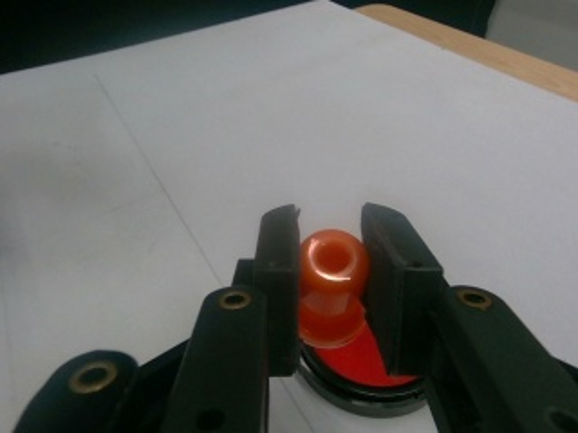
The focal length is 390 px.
At what distance from the camera does the spot at (x=273, y=91) appear?
(A) 32.6 cm
(B) 71.5 cm
A

At what distance from the camera does the spot at (x=569, y=246) appear?
(A) 19.5 cm
(B) 10.7 cm
A

At what distance from the camera does the spot at (x=230, y=67) appear?
(A) 17.7 cm
(B) 12.4 cm
(C) 36.0 cm
(D) 25.3 cm
C

At what distance from the camera does the spot at (x=474, y=26) appear?
(A) 122.5 cm
(B) 244.8 cm
A

At what distance from the camera does the spot at (x=167, y=282) appear?
(A) 9.5 cm
(B) 19.2 cm
(C) 2.3 cm
(D) 4.7 cm
B

